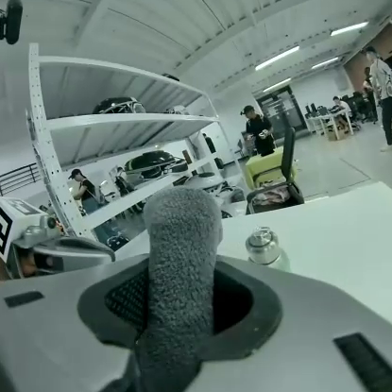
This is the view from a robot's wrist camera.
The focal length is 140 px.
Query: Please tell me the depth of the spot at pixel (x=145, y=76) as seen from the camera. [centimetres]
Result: The spot at pixel (x=145, y=76) sits about 87.2 centimetres away.
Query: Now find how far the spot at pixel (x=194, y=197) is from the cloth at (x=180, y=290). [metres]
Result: 0.051 metres
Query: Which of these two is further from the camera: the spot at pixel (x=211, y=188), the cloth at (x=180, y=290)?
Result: That would be the spot at pixel (x=211, y=188).
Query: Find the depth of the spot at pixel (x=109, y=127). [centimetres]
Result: Estimated at 67.1 centimetres.
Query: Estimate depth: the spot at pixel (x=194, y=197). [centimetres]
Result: 8.5 centimetres, roughly.
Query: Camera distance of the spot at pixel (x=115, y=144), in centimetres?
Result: Around 100.4 centimetres.
